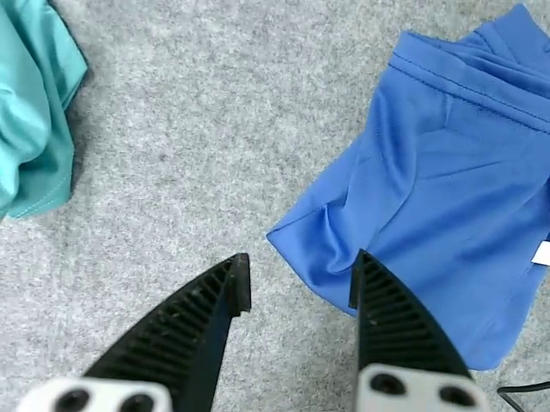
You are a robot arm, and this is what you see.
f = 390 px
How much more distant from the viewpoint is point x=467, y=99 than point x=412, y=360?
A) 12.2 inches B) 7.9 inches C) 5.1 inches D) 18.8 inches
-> C
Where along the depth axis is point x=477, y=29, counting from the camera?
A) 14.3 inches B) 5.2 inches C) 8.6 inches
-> C
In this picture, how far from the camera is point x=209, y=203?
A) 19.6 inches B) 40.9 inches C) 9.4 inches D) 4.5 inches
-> C
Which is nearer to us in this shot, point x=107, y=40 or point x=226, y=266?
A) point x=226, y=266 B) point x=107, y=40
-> A
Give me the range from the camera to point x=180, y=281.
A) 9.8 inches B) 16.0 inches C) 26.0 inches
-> A
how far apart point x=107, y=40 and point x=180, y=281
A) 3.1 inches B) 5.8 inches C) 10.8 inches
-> B
